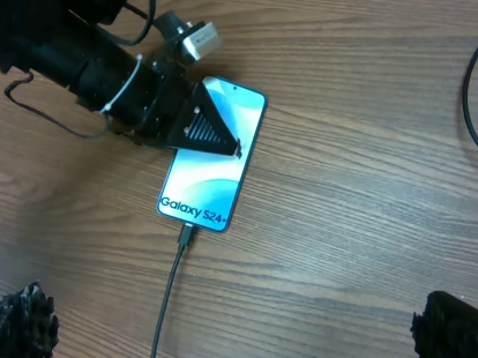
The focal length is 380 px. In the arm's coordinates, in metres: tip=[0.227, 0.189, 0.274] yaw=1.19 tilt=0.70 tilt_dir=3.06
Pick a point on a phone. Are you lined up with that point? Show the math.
Phone: at (201, 188)
Where the gripper would land, going straight down: (314, 274)
Offset right in the image ≈ -0.116 m
Offset up in the image ≈ 0.088 m
Image right, in the arm's axes = (cos(yaw), sin(yaw)) = (cos(1.19), sin(1.19)) = (0.372, 0.928)
Image up, in the arm's axes = (-sin(yaw), cos(yaw)) = (-0.928, 0.372)
Move = offset right * image right + offset up * image up = -0.116 * (0.372, 0.928) + 0.088 * (-0.928, 0.372) = (-0.125, -0.075) m
Target = tip + move = (0.227, 0.189) + (-0.125, -0.075) = (0.102, 0.114) m
Length of the move = sqrt((-0.125)^2 + (-0.075)^2) = 0.146 m
Lined up (within 0.02 m)? 0.146 >= 0.02, so no
